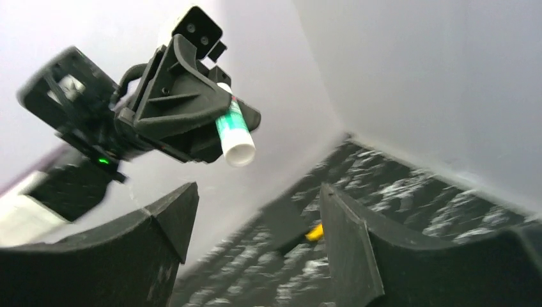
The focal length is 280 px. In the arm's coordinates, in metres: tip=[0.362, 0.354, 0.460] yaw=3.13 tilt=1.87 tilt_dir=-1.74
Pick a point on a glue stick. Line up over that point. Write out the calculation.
Glue stick: at (236, 139)
Spot straight below the gripper: below the image
Offset right in the image: about -0.003 m
Offset up in the image: about 0.028 m
Image right, in the arm's axes = (cos(yaw), sin(yaw)) = (cos(3.13), sin(3.13)) = (-1.000, 0.012)
Image up, in the arm's axes = (-sin(yaw), cos(yaw)) = (-0.012, -1.000)
Move = offset right * image right + offset up * image up = -0.003 * (-1.000, 0.012) + 0.028 * (-0.012, -1.000) = (0.003, -0.028) m
Target = tip + move = (0.362, 0.354) + (0.003, -0.028) = (0.365, 0.326) m
Distance to move = sqrt(0.003^2 + (-0.028)^2) = 0.028 m
Lined up before moving (within 0.02 m)? 0.028 >= 0.02, so no
